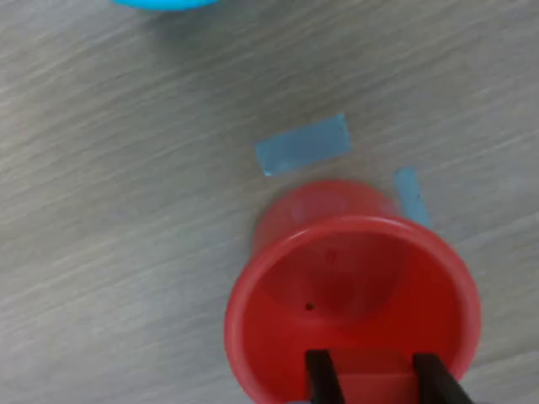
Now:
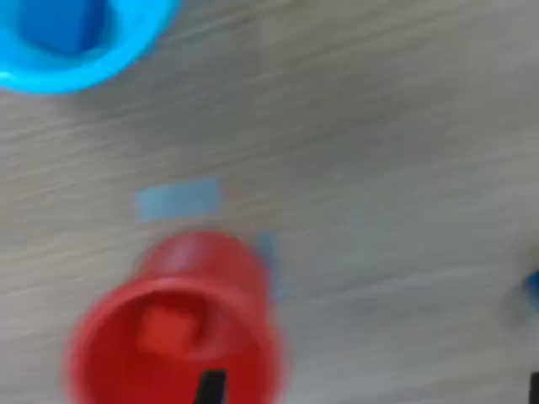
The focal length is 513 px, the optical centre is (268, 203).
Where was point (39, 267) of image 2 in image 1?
[155, 244]
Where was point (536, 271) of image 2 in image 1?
out of view
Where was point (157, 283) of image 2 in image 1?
[327, 225]
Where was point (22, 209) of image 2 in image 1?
[132, 182]
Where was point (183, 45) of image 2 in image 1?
out of view
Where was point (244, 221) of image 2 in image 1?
[377, 160]
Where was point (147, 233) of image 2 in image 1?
[270, 190]
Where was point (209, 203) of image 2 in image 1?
[336, 144]
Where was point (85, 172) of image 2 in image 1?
[197, 129]
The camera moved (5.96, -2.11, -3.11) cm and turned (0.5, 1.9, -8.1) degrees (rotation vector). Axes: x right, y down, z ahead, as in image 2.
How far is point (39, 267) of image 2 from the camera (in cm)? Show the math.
In image 1: (155, 244)
Lens distortion: small
With the camera's turn undone = (155, 244) rotated by (-0.5, -1.9, 8.1) degrees = (132, 231)
Shift in x = 132 - 39 = 93 px
Pixels from centre = 132 - 268 = -136 px
Depth = (focal length * move right - pixels from centre * move ahead) / shift = (513 * 5.96 - (-136) * (-3.11)) / 93 = (3057.48 - 422.96) / 93 = 2634.52 / 93 = 28.3 cm
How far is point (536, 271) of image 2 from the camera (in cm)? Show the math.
In image 1: out of view, so can't triangulate
Estimated depth: about 28.9 cm
